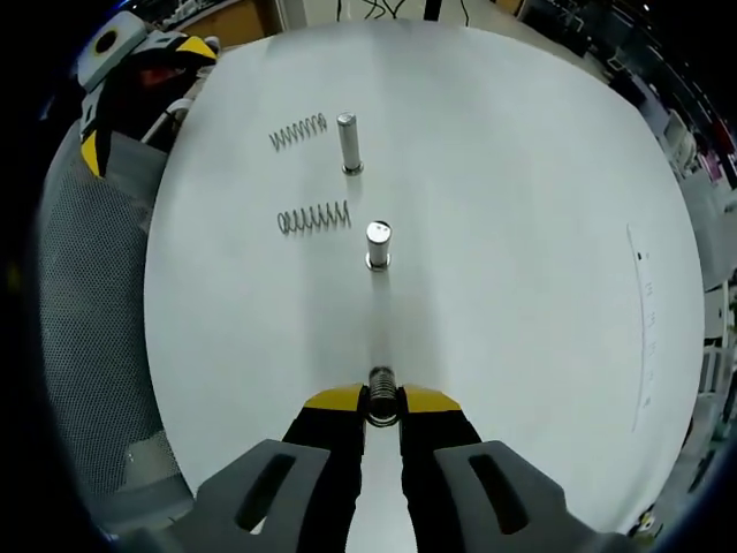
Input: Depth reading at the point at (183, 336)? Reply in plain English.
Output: Looks like 0.158 m.
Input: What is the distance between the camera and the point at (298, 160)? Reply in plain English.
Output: The point at (298, 160) sits about 0.183 m away.
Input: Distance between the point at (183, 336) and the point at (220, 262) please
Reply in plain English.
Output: They're about 0.076 m apart.
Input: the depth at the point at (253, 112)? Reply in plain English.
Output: About 0.196 m.
